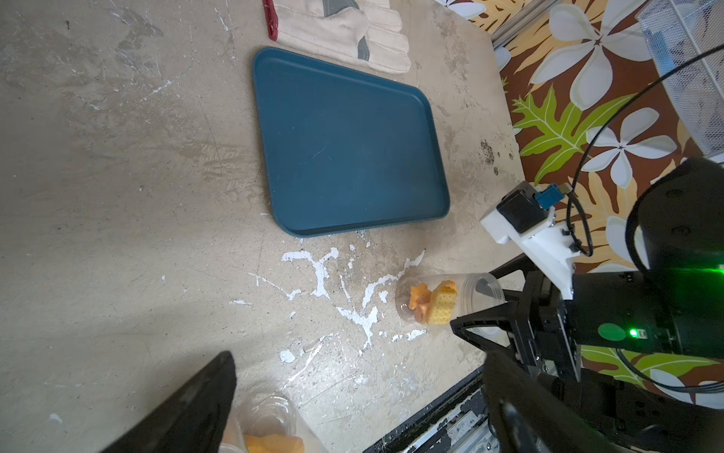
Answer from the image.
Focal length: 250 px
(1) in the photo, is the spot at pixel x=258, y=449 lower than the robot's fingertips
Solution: yes
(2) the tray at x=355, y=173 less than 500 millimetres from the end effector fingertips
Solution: yes
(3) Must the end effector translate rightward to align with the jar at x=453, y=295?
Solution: yes
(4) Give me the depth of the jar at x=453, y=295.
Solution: 302 millimetres
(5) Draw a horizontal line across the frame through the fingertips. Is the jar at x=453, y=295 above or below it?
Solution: above
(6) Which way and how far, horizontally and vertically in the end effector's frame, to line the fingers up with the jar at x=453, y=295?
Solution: 112 millimetres to the right, then 119 millimetres down
